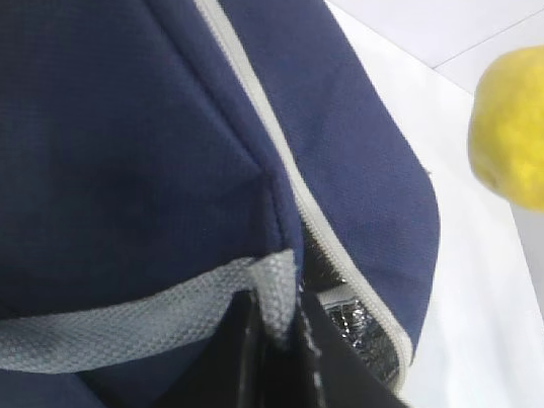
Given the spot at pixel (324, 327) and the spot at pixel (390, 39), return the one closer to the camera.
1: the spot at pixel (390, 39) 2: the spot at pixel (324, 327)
2
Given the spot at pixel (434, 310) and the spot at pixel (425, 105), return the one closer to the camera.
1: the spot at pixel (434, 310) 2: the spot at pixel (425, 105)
1
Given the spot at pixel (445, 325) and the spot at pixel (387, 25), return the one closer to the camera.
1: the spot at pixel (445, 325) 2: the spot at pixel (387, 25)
1
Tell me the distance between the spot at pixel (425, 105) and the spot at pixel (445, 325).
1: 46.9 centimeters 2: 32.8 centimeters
2
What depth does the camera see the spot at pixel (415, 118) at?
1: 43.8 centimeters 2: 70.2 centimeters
2
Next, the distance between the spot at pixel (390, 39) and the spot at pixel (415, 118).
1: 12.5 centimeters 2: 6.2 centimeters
1
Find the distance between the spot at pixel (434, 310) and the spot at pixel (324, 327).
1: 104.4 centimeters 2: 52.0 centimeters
2
